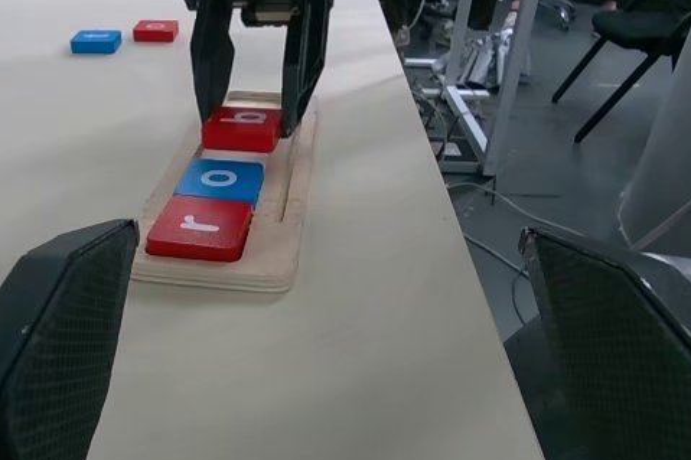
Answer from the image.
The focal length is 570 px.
<question>How wide must the gripper open to fit around the red block near (196,228)? [centimetres]</question>
<answer>3.1</answer>
